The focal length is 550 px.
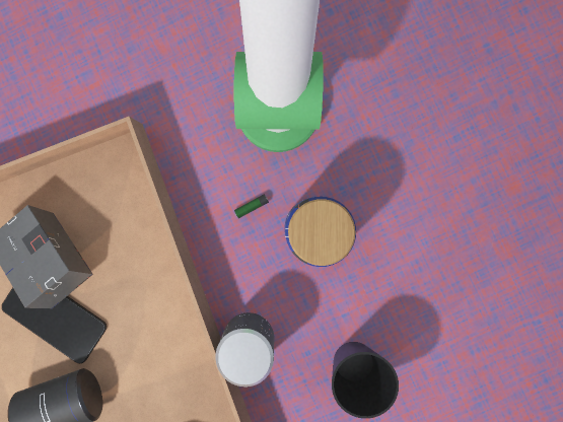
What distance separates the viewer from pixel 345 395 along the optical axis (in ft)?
2.45

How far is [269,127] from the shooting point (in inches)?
25.39

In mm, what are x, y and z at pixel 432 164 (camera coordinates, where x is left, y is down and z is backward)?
(-215, -66, -802)

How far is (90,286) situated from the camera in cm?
79.9

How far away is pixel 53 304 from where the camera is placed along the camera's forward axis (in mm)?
760

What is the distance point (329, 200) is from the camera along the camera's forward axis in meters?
0.69

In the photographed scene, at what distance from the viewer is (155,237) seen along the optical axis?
2.619 feet

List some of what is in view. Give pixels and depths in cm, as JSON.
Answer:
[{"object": "box", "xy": [39, 258], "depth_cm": 71.6}, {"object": "can", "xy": [245, 350], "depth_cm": 69.4}, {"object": "cup", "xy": [363, 380], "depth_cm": 79.6}]

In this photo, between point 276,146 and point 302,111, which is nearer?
point 302,111

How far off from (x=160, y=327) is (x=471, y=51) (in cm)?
59.9

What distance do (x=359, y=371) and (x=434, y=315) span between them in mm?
134

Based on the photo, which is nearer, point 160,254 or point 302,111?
point 302,111

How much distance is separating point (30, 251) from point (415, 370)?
56.3 centimetres

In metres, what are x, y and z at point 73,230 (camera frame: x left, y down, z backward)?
(0.309, 0.030, -0.798)

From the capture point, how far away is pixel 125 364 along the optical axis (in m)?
0.80

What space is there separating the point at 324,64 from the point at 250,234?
0.27 m

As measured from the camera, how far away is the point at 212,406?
0.80 metres
